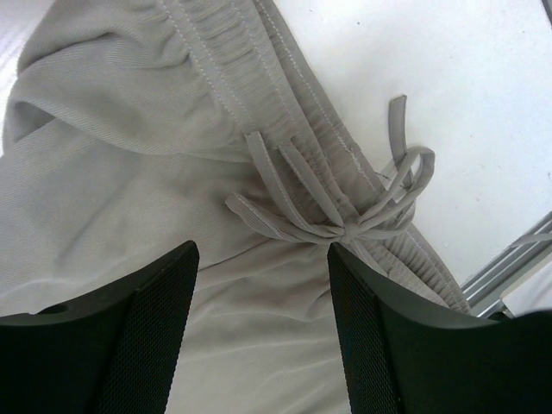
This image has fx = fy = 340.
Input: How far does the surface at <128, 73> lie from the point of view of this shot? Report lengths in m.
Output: Looks like 0.170 metres.
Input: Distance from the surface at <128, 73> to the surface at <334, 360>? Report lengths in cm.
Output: Straight line: 26.2 centimetres.
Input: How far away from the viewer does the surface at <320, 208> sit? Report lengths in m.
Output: The depth is 0.218 metres.
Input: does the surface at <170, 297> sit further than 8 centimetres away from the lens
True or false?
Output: True.
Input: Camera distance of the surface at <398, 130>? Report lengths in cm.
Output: I'd say 21.5 centimetres.
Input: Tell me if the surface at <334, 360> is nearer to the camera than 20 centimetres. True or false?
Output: False.
